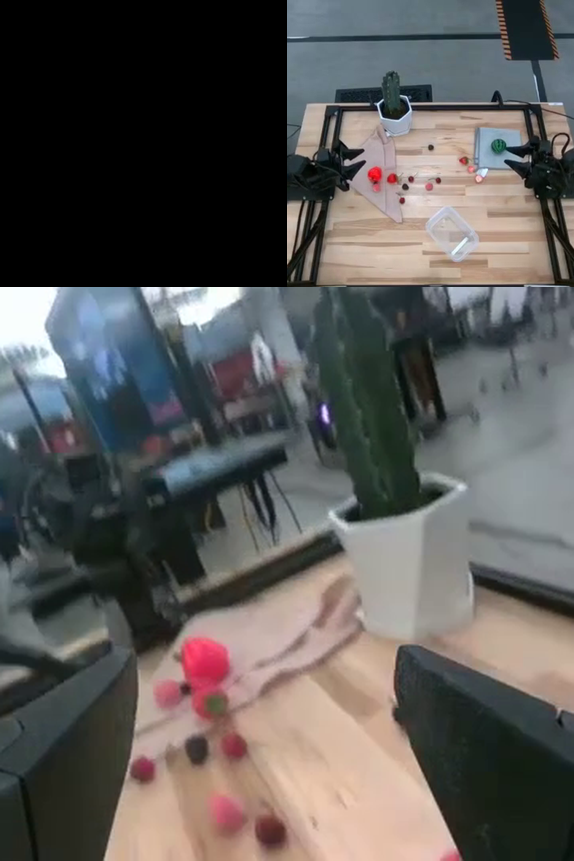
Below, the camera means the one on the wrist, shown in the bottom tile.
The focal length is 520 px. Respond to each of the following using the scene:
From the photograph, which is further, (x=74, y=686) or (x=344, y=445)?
(x=344, y=445)

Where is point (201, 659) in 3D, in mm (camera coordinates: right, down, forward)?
(-101, 100, 595)

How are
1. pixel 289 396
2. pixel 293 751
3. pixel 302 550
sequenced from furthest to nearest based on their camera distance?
pixel 289 396
pixel 302 550
pixel 293 751

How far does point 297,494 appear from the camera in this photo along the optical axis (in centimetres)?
492.1

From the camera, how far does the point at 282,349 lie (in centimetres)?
457.8

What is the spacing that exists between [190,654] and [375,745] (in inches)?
9.61

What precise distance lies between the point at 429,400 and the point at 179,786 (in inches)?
202.91

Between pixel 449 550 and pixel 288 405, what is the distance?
14.837 ft

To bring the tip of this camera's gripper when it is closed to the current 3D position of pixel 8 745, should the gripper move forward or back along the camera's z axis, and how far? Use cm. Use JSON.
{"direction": "back", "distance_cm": 4.9}

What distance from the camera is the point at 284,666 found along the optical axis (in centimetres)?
60.0

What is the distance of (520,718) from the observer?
0.250 feet

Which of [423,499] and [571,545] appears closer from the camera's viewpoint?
[423,499]

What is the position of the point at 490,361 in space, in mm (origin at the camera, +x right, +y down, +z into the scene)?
(2011, -2136, 5472)

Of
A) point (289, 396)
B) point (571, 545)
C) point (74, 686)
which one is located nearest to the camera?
point (74, 686)

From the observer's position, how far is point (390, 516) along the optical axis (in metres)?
0.55

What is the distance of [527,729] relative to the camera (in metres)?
0.07

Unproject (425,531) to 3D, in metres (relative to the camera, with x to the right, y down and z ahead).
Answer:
(0.130, -0.040, 0.517)

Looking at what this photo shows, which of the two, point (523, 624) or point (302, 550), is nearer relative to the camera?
point (523, 624)

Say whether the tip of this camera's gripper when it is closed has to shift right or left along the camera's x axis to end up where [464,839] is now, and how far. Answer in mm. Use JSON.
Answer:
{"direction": "right", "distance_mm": 32}

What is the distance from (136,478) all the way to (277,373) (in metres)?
4.35

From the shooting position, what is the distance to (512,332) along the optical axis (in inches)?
207.60

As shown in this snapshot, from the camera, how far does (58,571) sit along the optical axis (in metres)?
1.14

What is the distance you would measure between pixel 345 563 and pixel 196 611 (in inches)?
9.75

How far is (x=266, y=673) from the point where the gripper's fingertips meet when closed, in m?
0.50

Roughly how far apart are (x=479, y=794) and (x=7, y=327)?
14.688ft

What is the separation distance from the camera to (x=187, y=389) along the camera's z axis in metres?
1.07

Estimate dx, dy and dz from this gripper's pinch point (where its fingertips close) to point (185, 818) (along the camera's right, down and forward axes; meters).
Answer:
(-0.083, 0.192, 0.325)
